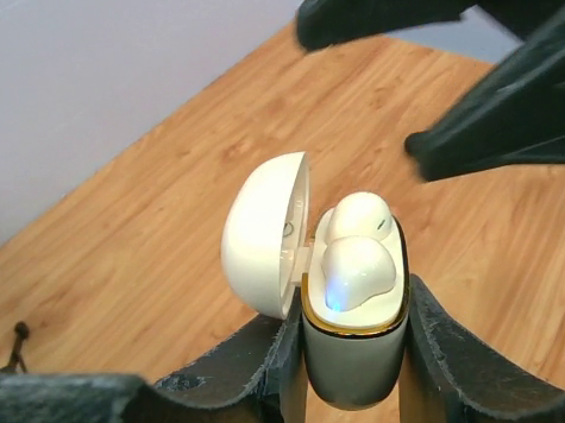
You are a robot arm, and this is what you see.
Query: The spot at pixel 422,252 is how far from the camera?
Result: roughly 57.0 centimetres
Query: The spot at pixel 482,285 is how far from the camera?
Result: roughly 52.5 centimetres
Query: The spot at pixel 377,56 is how far from the camera?
Result: roughly 85.3 centimetres
Query: The spot at pixel 237,225 is how far from the camera?
Result: roughly 10.2 centimetres
Query: The spot at pixel 268,276 is how far from the camera?
Result: roughly 9.7 centimetres
Query: The spot at pixel 361,177 is how far from the camera?
Result: roughly 66.8 centimetres
Query: The spot at pixel 356,234 — depth?
Result: roughly 10.9 centimetres
